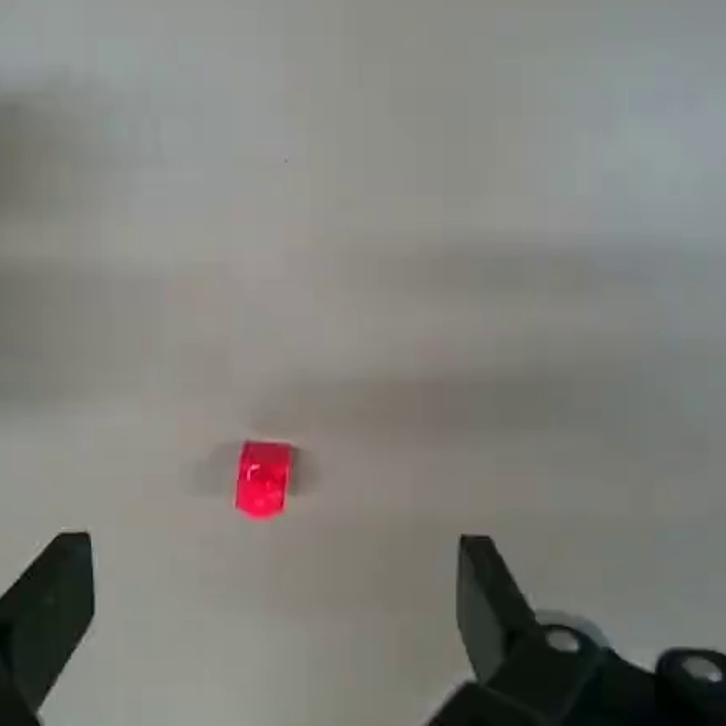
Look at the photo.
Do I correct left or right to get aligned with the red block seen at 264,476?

left

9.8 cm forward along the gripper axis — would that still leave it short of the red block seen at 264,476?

Yes.

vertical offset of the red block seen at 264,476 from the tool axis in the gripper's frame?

Down by 6.6 cm.

